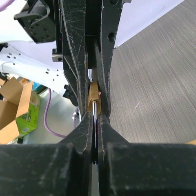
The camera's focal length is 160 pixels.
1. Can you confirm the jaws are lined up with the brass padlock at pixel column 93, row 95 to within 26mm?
yes
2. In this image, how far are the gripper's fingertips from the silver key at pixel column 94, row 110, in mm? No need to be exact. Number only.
11
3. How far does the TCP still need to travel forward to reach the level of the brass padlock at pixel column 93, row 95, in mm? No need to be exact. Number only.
16
